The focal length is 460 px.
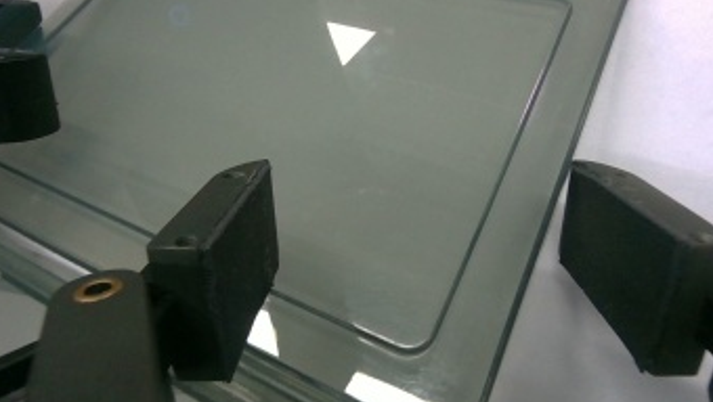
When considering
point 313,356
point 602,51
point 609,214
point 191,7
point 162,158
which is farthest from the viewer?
point 191,7

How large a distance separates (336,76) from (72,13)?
12.9 centimetres

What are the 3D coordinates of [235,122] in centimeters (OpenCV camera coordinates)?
(-3.7, -2.4, 14.2)

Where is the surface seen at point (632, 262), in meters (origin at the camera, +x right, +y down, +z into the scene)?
(0.045, 0.010, 0.072)

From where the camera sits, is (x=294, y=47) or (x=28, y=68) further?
(x=294, y=47)

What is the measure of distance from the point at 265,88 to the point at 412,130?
0.050 m

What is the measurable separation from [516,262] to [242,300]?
0.065 metres

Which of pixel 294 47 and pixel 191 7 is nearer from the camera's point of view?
pixel 294 47

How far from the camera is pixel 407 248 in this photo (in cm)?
10.3

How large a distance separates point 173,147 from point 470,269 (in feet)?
0.324

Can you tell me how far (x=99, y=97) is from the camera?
17.0 cm

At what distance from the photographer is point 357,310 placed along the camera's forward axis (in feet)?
0.328

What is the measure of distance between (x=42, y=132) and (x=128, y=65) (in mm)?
56

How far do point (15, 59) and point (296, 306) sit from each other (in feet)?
0.287

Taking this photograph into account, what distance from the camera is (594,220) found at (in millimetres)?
81

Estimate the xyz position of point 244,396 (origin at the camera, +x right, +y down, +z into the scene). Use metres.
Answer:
(-0.023, 0.041, 0.097)

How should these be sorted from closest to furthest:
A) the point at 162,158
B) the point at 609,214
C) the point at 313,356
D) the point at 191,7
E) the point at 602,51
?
the point at 609,214
the point at 313,356
the point at 602,51
the point at 162,158
the point at 191,7

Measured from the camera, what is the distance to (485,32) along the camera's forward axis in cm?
13.5

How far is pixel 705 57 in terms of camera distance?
11.1 centimetres

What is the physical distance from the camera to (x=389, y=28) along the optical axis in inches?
5.73

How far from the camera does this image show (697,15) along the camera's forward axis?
0.116 metres

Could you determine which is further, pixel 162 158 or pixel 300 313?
pixel 162 158

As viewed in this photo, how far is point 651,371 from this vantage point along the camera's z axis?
0.226 ft
